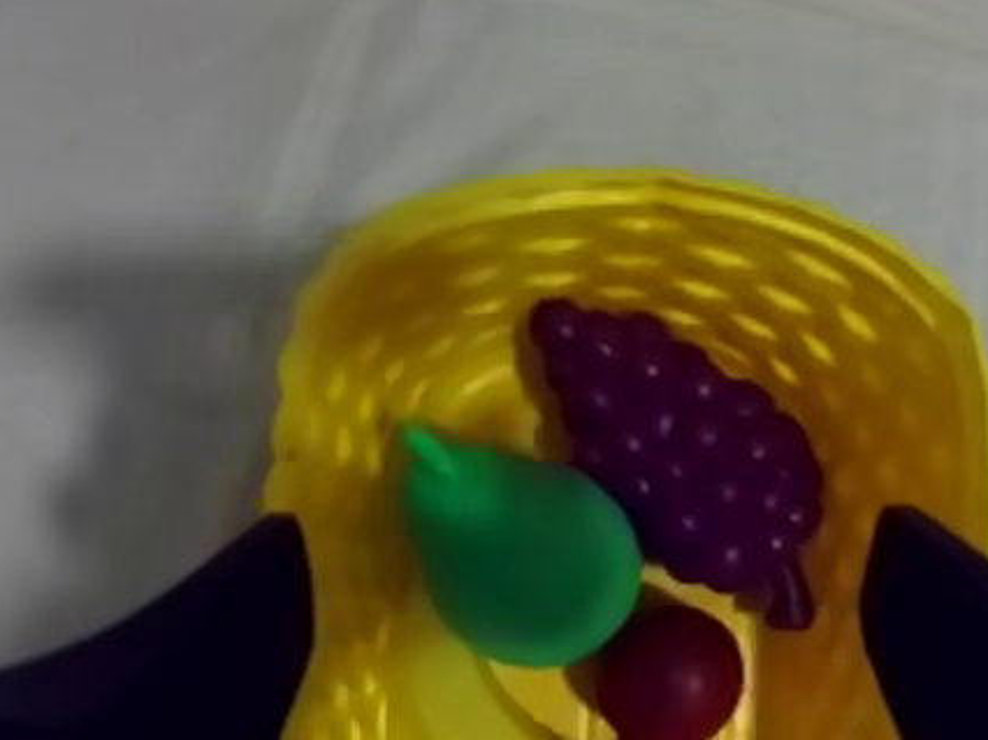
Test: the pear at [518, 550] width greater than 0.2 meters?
No
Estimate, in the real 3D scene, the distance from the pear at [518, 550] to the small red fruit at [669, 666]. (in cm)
It's about 5.9 centimeters.
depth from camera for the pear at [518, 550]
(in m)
0.263 meters.
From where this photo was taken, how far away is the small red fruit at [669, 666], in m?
Looks like 0.259 meters.
